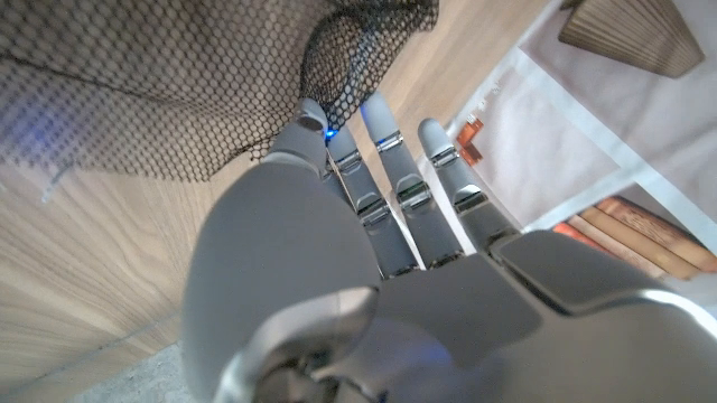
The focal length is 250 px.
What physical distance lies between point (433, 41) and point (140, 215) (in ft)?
0.969

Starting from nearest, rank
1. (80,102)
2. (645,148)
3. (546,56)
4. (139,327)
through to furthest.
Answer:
(80,102) < (645,148) < (546,56) < (139,327)

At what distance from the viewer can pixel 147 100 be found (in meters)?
0.139

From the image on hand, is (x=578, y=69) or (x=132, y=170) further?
(x=578, y=69)

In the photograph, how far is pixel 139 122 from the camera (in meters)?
0.146

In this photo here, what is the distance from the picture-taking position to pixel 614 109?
28.4 centimetres

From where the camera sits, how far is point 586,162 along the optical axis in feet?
1.037

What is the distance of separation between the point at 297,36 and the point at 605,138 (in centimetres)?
36.4

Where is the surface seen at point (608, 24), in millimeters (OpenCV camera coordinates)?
(276, -183, 269)

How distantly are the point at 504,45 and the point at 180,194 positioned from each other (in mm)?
404

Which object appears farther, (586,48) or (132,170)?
(586,48)

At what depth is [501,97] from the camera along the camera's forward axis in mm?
368

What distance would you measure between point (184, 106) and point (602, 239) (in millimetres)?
475

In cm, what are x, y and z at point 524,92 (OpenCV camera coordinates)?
(23.7, -14.7, 34.4)

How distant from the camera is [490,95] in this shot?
37.8 centimetres

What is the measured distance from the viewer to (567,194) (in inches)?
13.43

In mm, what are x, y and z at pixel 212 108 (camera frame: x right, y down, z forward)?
(-93, -61, 165)

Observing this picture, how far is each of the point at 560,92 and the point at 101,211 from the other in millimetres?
485

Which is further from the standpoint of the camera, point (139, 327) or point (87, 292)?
point (139, 327)

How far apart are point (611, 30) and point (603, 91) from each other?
5.6 cm

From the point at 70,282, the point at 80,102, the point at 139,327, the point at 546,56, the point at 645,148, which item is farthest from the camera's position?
the point at 139,327

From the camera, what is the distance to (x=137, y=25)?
0.113m

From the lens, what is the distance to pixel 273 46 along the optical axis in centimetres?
15.5
